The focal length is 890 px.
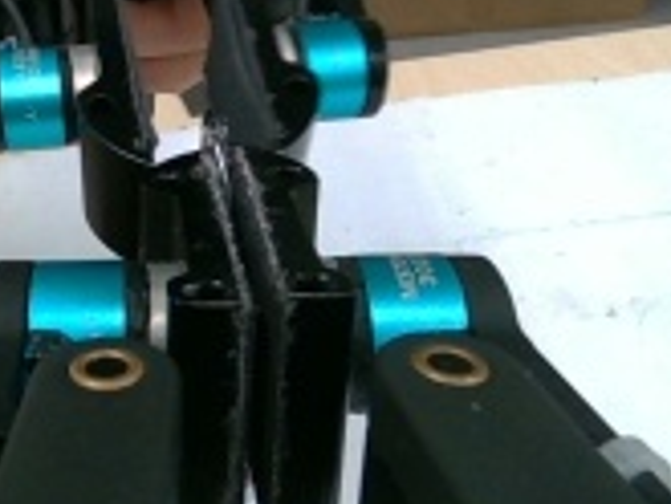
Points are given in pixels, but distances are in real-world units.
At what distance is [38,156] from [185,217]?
462 millimetres

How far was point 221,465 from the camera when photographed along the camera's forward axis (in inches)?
3.33

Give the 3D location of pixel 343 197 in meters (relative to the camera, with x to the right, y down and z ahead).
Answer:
(0.003, -0.029, 0.482)

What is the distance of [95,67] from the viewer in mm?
132

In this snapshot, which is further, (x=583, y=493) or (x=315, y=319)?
(x=315, y=319)

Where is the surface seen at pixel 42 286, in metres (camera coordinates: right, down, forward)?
(-0.031, 0.004, 0.089)

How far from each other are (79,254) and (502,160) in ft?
0.765

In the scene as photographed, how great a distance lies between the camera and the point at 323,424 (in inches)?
3.41

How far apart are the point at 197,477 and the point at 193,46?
16.2 centimetres

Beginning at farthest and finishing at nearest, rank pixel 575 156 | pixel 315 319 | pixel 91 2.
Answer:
pixel 575 156 > pixel 91 2 > pixel 315 319

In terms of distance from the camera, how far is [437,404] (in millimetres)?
72

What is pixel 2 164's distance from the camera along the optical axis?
51.7 cm

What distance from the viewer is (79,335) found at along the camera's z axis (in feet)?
0.283

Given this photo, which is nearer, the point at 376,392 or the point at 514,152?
the point at 376,392

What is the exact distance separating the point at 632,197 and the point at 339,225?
0.143 meters

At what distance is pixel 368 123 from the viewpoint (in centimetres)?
54.2

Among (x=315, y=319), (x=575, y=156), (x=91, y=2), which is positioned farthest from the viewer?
(x=575, y=156)

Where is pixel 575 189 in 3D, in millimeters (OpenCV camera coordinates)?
(118, -33, 486)

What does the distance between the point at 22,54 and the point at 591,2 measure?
2130 millimetres

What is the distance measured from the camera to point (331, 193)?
1.597 feet

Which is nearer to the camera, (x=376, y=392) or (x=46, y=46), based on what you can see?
(x=376, y=392)

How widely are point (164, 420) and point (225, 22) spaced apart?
77 millimetres

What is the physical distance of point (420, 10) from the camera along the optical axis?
2019mm
